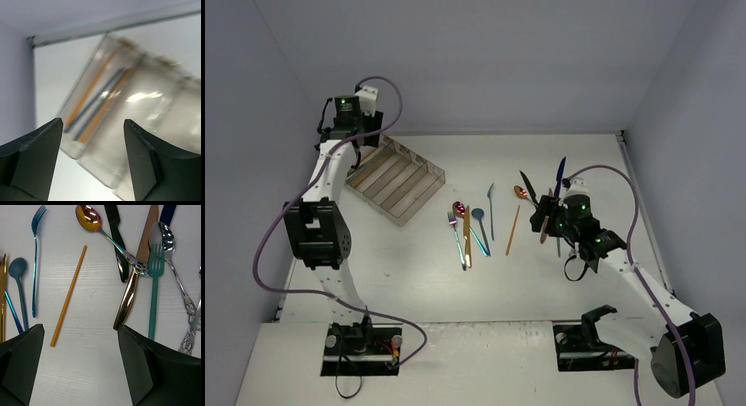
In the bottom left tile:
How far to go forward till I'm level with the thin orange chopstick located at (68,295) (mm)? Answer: 120 mm.
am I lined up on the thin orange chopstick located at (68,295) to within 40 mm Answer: No.
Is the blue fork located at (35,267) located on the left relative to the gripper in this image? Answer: Yes.
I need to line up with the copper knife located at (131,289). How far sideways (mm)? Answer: 79 mm right.
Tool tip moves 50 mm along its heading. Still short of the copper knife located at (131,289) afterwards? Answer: Yes.
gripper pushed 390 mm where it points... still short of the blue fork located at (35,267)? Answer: No.
